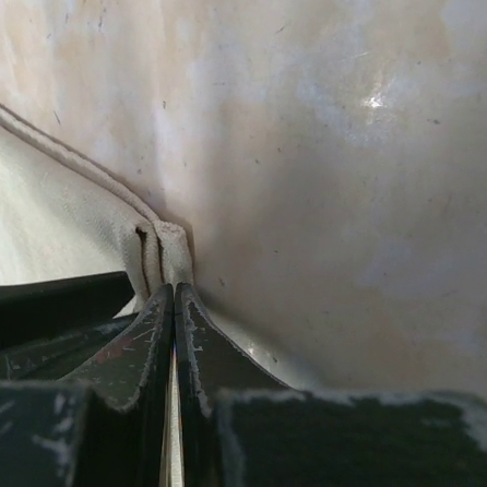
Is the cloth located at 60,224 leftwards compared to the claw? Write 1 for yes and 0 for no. 1
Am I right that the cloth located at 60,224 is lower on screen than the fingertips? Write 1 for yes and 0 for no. 0.
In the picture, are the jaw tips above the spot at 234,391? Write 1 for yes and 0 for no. 1.
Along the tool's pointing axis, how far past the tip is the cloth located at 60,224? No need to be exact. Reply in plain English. The remaining forward travel before the fingers are even with the cloth located at 60,224 is 6 centimeters.
